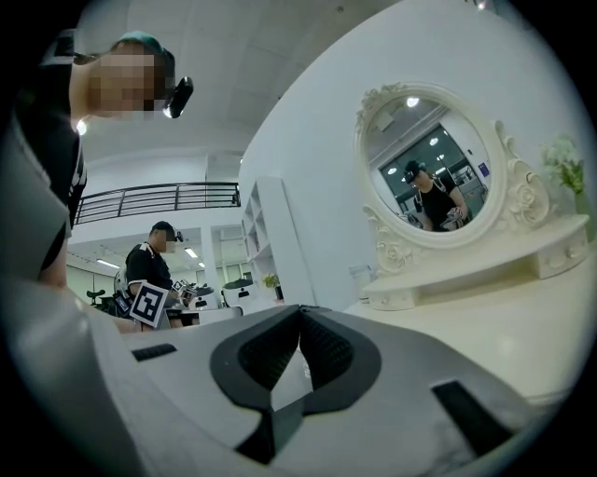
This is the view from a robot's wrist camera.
Query: Determine whether the spot at (348,158) or the spot at (196,126) is closer to the camera.
Result: The spot at (348,158).
Query: Give me the range from the camera to the spot at (262,118). I need it in m.
Result: Around 3.69 m.
Query: The spot at (351,226) nearer to the lens than the spot at (191,143)? Write 1 for yes and 0 for no.
Result: 1
